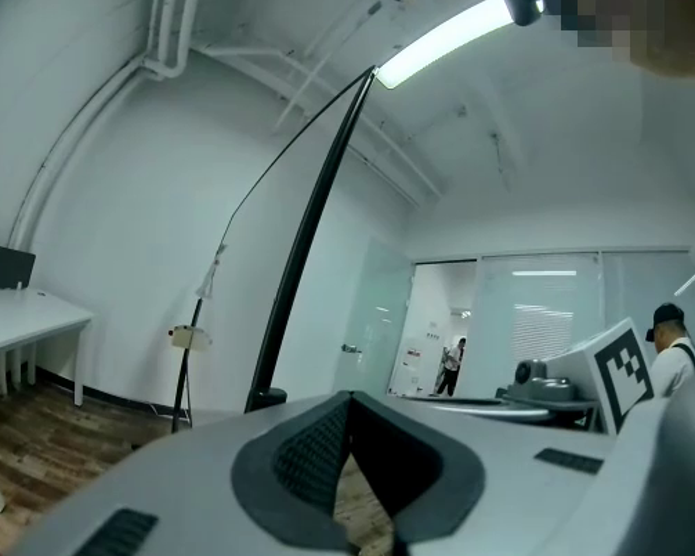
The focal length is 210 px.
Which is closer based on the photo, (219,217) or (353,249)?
(219,217)

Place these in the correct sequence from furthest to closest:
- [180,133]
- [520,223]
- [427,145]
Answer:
[427,145]
[520,223]
[180,133]

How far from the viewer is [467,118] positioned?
6.150ft

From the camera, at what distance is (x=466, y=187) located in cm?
268.5

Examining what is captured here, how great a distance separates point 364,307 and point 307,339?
2.545 ft

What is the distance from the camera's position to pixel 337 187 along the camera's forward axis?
244.2cm

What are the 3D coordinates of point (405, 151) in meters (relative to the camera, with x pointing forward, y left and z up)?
(2.561, -0.787, 1.731)

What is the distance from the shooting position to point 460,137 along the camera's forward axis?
2148 millimetres

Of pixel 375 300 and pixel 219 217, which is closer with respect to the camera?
pixel 219 217

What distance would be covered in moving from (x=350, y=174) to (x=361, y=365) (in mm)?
2421

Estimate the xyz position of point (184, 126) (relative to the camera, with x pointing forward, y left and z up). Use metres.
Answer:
(1.412, 1.514, 1.437)

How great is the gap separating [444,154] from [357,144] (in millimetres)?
1187

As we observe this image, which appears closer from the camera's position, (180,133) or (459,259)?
(180,133)

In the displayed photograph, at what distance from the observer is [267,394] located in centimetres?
18.2

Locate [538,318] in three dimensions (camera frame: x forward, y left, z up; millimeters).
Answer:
(1641, -1919, -390)

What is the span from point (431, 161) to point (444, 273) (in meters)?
1.857

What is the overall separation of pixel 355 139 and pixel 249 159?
134.7 centimetres

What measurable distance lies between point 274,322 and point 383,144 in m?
2.941

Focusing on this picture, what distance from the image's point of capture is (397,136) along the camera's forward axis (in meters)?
2.436

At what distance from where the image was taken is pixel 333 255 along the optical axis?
2.357m

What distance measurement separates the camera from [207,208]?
1611mm

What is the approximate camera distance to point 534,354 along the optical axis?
155.9 cm

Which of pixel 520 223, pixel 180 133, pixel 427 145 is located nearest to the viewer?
pixel 180 133
